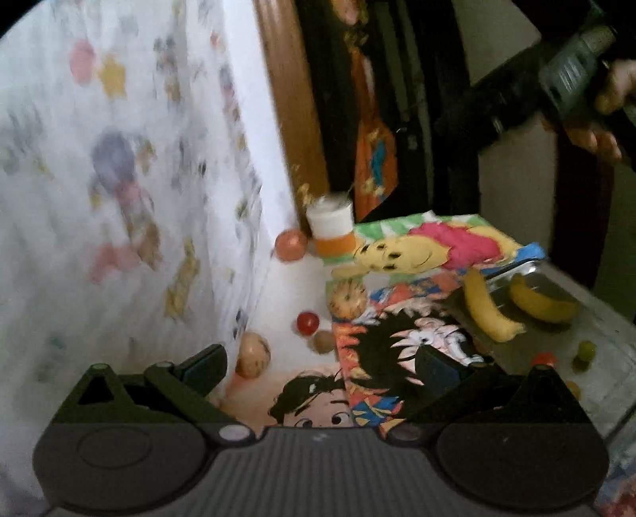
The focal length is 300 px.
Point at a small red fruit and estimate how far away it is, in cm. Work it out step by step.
Location: (307, 323)
Edge pixels: (301, 336), (312, 312)
Size in pixels = √((312 − 301)² + (336 − 312)²) = 26 px
True size ≈ 3.3 cm
Distance from the camera = focal length × true size / size in pixels = 300 × 3.3 / 26 = 38.1 cm
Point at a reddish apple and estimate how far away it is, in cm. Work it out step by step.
Location: (291, 245)
Edge pixels: (290, 228), (290, 262)
Size in pixels = 262 − 228 = 34 px
True size ≈ 6.6 cm
Distance from the camera = focal length × true size / size in pixels = 300 × 6.6 / 34 = 58.2 cm
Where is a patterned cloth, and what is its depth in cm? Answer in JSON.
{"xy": [119, 178], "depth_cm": 12.8}
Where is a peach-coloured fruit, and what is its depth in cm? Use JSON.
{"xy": [253, 353], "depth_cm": 30.7}
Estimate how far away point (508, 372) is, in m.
0.246
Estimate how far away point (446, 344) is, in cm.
31.7
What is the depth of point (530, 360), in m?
0.257
